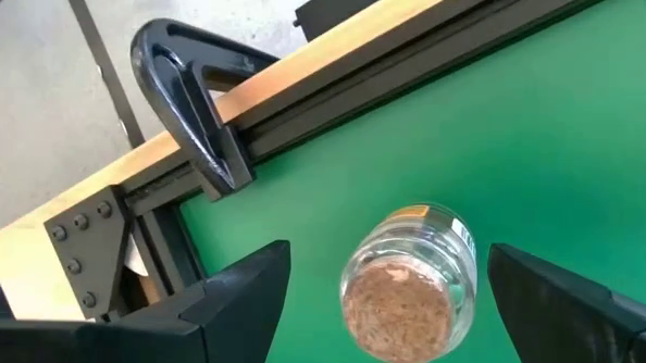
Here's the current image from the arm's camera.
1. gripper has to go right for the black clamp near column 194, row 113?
No
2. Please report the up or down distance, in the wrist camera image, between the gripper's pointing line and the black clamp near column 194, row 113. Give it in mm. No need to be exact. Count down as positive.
-39
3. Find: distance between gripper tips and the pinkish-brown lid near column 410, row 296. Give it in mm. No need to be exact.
20
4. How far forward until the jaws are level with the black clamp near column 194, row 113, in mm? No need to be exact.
53
